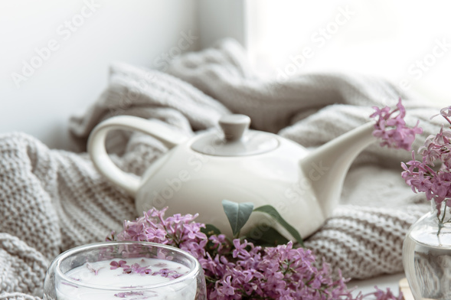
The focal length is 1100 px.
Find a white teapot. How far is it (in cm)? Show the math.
Position in the image: (234, 172)
Endpoints: (94, 163), (342, 179)
Apparent span = sqrt((342 - 94)**2 + (179 - 163)**2) = 249 px
Physical span ~ 21.3 cm
Depth = focal length * physical span / apparent span = 1100 * 21.3 / 249 = 94.1 cm
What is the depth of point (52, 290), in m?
0.791
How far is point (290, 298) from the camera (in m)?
0.866
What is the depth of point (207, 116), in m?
1.150
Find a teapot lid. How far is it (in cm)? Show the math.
Position in the image: (234, 138)
Endpoints: (193, 141), (276, 138)
Apparent span = sqrt((276 - 193)**2 + (141 - 138)**2) = 83 px
Physical span ~ 7.2 cm
Depth = focal length * physical span / apparent span = 1100 * 7.2 / 83 = 95.4 cm
